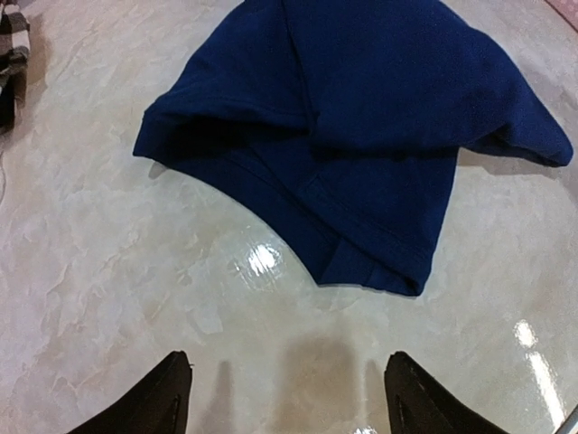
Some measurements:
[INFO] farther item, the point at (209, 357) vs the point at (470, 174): The point at (470, 174)
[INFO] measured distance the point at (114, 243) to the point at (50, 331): 7.5 centimetres
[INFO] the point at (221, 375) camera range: 13.9 centimetres
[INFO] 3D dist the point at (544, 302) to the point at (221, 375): 20.3 centimetres
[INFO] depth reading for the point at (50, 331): 14.3 centimetres
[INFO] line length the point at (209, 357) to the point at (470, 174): 19.0 centimetres
